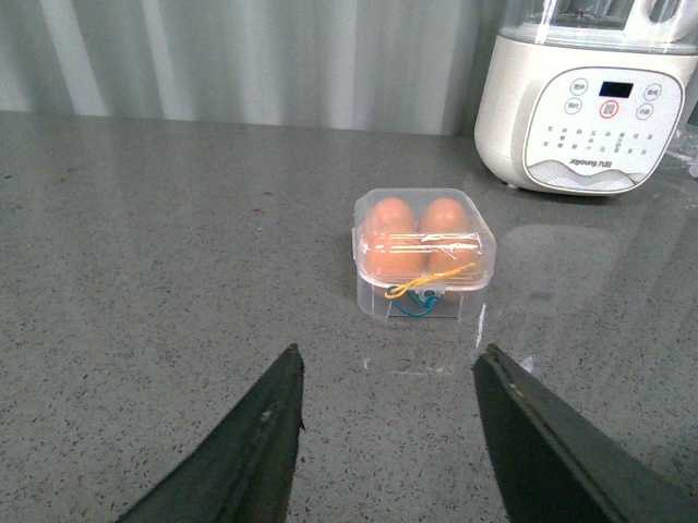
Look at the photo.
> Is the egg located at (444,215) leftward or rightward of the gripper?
right
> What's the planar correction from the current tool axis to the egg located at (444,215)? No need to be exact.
right: 7 centimeters, then down: 7 centimeters
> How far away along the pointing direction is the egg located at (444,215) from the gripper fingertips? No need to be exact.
24 centimeters
